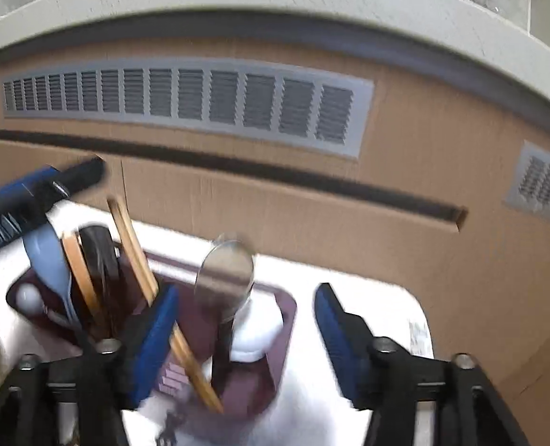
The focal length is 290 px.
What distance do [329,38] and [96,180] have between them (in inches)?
9.00

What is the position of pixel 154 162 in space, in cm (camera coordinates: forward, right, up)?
(34.0, -15.1, 7.6)

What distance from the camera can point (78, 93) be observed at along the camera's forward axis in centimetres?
29.4

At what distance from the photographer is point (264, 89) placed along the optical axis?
0.27 meters

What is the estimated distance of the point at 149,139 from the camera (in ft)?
1.04

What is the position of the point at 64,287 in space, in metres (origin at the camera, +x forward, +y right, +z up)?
(0.170, -0.152, -0.050)

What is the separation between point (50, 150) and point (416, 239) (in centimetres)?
54.8

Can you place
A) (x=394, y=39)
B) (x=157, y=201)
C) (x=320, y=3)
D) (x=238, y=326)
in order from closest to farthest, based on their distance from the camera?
(x=238, y=326), (x=320, y=3), (x=394, y=39), (x=157, y=201)

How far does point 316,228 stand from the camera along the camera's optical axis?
0.34m

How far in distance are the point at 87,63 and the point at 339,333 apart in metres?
0.39

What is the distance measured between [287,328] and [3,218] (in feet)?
0.52

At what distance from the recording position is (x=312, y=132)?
28.1 centimetres

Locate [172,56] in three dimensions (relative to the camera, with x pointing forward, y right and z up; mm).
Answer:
(258, -105, 176)

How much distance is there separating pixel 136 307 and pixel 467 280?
1.309 feet

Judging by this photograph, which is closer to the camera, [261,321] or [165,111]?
[261,321]

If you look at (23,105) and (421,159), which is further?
(23,105)

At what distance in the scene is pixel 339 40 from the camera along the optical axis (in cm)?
22.7

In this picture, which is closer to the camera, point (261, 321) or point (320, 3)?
point (261, 321)

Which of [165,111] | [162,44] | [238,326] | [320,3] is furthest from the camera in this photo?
[165,111]

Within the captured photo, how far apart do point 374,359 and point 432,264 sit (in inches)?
12.13

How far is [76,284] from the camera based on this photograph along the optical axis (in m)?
0.18

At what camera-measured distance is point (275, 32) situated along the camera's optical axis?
233 millimetres

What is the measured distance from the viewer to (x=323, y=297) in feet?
0.39
